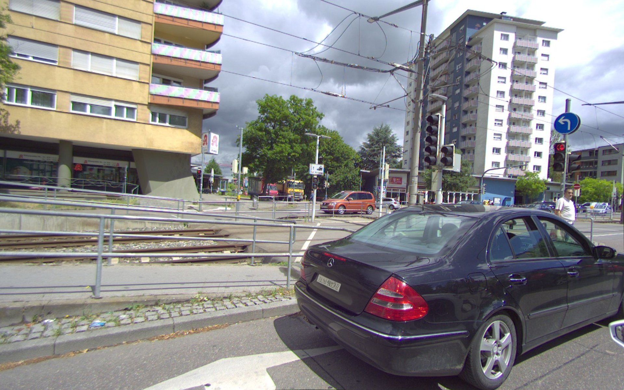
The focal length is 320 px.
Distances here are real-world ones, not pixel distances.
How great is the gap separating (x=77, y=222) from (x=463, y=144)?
72170mm

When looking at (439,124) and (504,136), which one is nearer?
(439,124)

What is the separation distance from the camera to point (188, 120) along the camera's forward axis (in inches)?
955

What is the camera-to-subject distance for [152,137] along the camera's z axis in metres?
23.2

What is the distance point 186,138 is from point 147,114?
2.97 m

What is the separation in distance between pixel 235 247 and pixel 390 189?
2129 inches

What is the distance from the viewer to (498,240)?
3466 mm

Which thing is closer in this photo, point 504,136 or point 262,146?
point 262,146

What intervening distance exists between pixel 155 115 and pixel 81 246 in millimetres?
17838

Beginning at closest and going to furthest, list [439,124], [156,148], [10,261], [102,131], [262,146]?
1. [10,261]
2. [439,124]
3. [102,131]
4. [156,148]
5. [262,146]

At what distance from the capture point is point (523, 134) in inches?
2625

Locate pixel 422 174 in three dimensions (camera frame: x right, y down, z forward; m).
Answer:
(18.34, -3.76, 54.29)

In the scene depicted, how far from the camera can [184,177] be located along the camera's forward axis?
82.3ft

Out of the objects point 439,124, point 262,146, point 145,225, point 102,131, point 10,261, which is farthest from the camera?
point 262,146

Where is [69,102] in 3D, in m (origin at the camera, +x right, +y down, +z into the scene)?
(-16.12, -5.99, 21.03)

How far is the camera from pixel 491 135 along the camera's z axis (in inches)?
2559

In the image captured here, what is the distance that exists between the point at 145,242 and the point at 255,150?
25.9m

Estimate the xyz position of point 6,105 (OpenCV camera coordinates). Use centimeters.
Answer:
(-1880, -538, 1955)

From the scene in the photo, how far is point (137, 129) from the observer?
22.7 meters

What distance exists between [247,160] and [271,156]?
2.89m

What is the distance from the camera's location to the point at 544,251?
3132 millimetres

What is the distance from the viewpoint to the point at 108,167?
2573cm

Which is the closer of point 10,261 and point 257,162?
point 10,261
